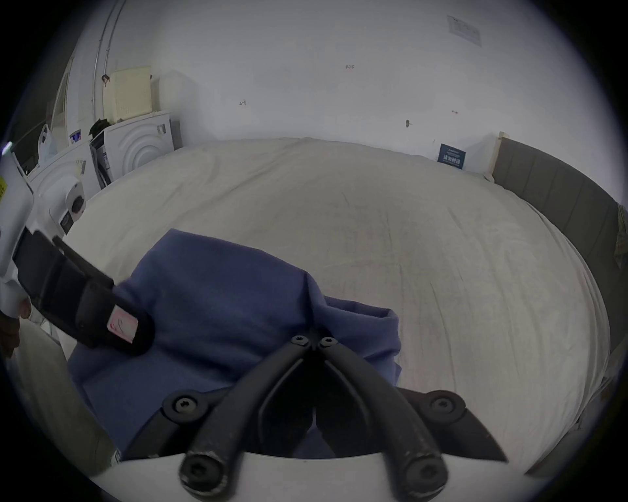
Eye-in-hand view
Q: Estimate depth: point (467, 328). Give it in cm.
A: In this image, the depth of point (467, 328) is roughly 12 centimetres.
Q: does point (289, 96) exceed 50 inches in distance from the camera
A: No
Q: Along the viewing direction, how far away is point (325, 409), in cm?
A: The camera sees point (325, 409) at a depth of 8 centimetres.
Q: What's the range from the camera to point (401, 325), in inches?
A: The depth of point (401, 325) is 5 inches.
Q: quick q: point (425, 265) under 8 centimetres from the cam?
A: No
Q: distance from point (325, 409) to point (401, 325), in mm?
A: The actual distance between point (325, 409) and point (401, 325) is close to 90 millimetres.
